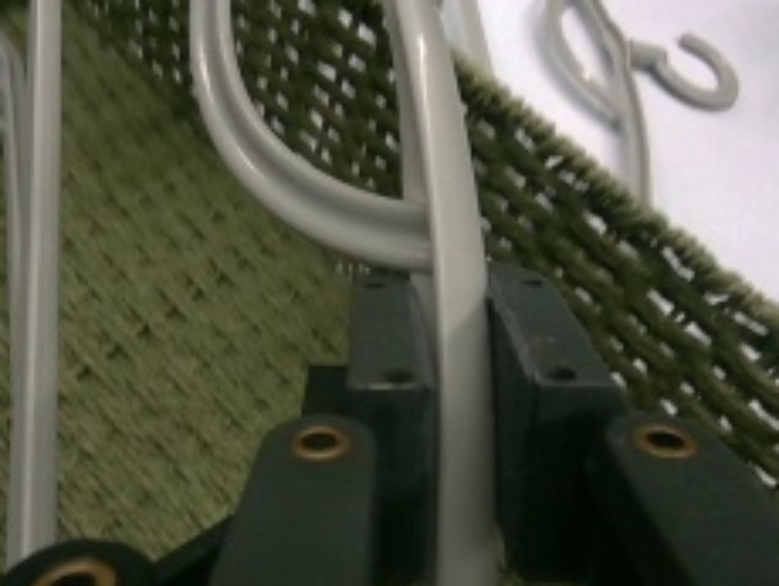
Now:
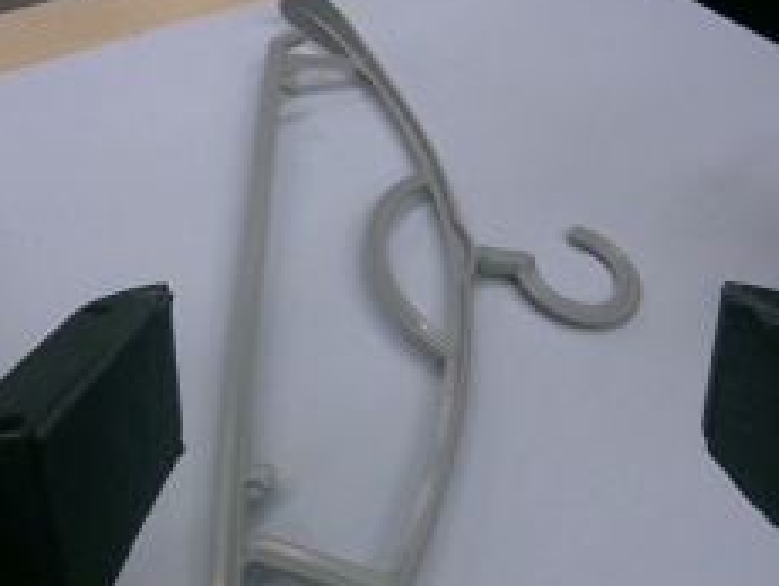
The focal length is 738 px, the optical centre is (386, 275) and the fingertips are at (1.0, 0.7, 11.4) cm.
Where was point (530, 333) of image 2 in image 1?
[667, 109]
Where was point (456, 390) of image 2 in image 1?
[637, 138]
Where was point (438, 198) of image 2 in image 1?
[588, 3]
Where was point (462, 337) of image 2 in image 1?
[632, 101]
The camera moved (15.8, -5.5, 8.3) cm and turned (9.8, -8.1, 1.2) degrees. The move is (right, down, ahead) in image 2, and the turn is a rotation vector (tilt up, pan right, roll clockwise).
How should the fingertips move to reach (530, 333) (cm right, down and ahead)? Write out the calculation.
Match in image 1: (667, 109)
Lens distortion: small
With the camera's turn undone = (667, 109) rotated by (-9.8, 8.1, -1.2) degrees = (783, 224)
Parallax in x = 783 − 530 = 253 px
Pixels from centre = 783 − 386 = 397 px
Depth = (focal length × move right − pixels from centre × move ahead) ÷ parallax = (738 × 15.8 − 397 × 8.3) ÷ 253 = (11660.4 − 3295.1) ÷ 253 = 8365.3 ÷ 253 = 33.1 cm
Right of the camera = (x − centre x) × depth ÷ focal length = (530 − 386) × 33.1 ÷ 738 = 6.5 cm
Down from the camera = (y − centre y) × depth ÷ focal length = (333 − 275) × 33.1 ÷ 738 = 2.6 cm
From the fingertips = (right, down, depth) − fingertips = (6.5, 2.6, 33.1) − (1.0, 0.7, 11.4) = (5.5, 1.9, 21.7) cm
Is that point where the fingertips would close? no
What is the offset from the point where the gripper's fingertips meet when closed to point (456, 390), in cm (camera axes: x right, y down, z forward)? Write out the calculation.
Match in image 1: (637, 138)
Lens distortion: small
With the camera's turn undone = (637, 138) rotated by (-9.8, 8.1, -1.2) degrees = (753, 255)
Parallax in x = 753 − 456 = 297 px
Pixels from centre = 753 − 386 = 367 px
Depth = (focal length × move right − pixels from centre × move ahead) ÷ parallax = (738 × 15.8 − 367 × 8.3) ÷ 297 = (11660.4 − 3046.1) ÷ 297 = 8614.3 ÷ 297 = 29.0 cm
Right of the camera = (x − centre x) × depth ÷ focal length = (456 − 386) × 29.0 ÷ 738 = 2.8 cm
Down from the camera = (y − centre y) × depth ÷ focal length = (390 − 275) × 29.0 ÷ 738 = 4.5 cm
From the fingertips = (right, down, depth) − fingertips = (2.8, 4.5, 29.0) − (1.0, 0.7, 11.4) = (1.8, 3.8, 17.6) cm
Is that point where the fingertips would close? no
